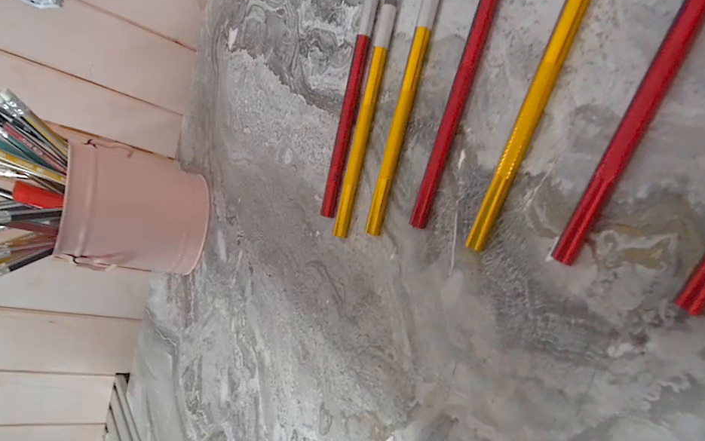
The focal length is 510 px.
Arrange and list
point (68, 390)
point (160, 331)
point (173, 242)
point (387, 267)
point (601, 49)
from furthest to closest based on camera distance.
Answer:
point (68, 390) > point (160, 331) > point (173, 242) > point (387, 267) > point (601, 49)

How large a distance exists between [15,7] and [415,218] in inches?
19.25

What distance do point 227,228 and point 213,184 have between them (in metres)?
0.058

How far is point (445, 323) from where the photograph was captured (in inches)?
8.42

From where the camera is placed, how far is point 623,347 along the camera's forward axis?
0.153 metres

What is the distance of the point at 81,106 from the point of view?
1.850 ft

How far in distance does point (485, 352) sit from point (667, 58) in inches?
4.24

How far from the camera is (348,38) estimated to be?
318 mm

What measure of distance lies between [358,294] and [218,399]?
19.6cm

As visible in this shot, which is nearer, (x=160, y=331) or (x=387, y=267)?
(x=387, y=267)

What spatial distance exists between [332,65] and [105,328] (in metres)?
0.476

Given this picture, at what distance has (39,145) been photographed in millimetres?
414

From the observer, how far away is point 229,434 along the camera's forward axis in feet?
1.212

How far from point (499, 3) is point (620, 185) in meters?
0.096

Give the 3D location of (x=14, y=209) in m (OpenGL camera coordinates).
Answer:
(-0.269, 0.005, -0.410)

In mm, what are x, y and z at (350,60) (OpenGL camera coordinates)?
(-1, 84, -312)

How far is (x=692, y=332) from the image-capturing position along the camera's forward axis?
0.139m

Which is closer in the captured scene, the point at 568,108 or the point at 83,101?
the point at 568,108

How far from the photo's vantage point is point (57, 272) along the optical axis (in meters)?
0.590

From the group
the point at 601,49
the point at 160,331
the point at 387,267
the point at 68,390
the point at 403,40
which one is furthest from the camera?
the point at 68,390

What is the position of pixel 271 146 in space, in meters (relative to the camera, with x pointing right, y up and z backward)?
(-0.059, 0.048, -0.383)

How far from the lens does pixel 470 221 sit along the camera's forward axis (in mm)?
214
